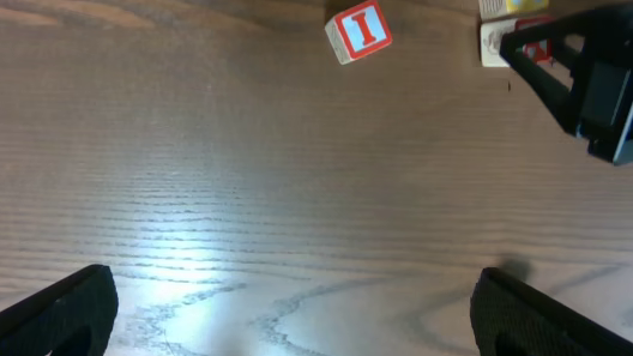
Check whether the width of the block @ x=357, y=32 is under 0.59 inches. Nope
